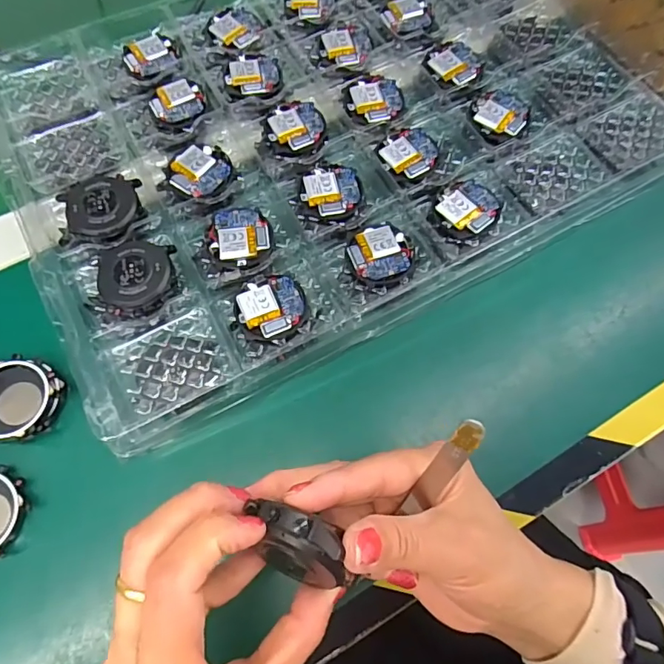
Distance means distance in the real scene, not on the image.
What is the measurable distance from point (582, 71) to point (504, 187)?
0.419ft

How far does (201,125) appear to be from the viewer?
0.342m

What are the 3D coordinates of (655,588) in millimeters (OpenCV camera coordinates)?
(625, 495, 938)

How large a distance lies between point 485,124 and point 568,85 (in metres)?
0.082

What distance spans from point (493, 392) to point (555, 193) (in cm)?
14.1

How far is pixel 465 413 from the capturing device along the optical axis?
30.1 centimetres

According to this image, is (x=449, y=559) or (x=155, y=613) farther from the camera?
(x=449, y=559)

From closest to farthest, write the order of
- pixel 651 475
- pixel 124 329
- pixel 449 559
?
pixel 449 559
pixel 124 329
pixel 651 475

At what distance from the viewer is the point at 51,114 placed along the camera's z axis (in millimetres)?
351

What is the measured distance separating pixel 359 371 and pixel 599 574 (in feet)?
0.530

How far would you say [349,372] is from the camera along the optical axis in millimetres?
306

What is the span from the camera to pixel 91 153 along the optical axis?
33.8cm

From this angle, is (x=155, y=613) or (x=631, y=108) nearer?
(x=155, y=613)

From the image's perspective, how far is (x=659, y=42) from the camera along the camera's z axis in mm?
346

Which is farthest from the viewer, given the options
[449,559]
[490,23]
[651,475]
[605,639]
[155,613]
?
[651,475]

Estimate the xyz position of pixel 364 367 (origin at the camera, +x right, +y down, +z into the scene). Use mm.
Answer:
(21, 23, 308)

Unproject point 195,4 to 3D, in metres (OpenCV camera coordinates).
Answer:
(-0.111, -0.265, 0.394)

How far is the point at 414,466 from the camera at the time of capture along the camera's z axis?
0.202m

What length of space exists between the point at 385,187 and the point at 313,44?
141 mm

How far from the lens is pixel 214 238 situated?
0.305 m

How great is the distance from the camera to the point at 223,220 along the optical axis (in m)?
0.307

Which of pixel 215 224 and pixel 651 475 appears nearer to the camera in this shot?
pixel 215 224

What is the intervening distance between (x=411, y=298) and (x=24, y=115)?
304mm
